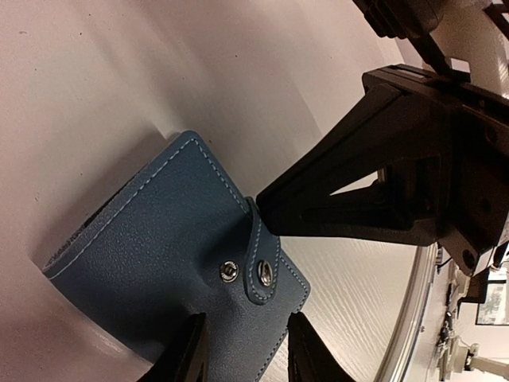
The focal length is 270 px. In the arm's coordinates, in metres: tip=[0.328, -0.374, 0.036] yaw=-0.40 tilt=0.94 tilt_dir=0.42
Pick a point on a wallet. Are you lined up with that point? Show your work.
Wallet: at (160, 247)
Going straight down, the gripper lands at: (219, 317)
Offset right in the picture: about -0.027 m
Offset up in the picture: about 0.030 m
Picture right, in the arm's axes = (cos(yaw), sin(yaw)) = (cos(-0.40), sin(-0.40)) = (0.921, -0.389)
Picture up, in the arm's axes = (-sin(yaw), cos(yaw)) = (0.389, 0.921)
Move = offset right * picture right + offset up * picture up = -0.027 * (0.921, -0.389) + 0.030 * (0.389, 0.921) = (-0.013, 0.038) m
Target = tip + move = (0.328, -0.374) + (-0.013, 0.038) = (0.315, -0.336) m
Length of the move = sqrt((-0.013)^2 + 0.038^2) = 0.040 m
Lined up (within 0.02 m)? 0.040 >= 0.02, so no
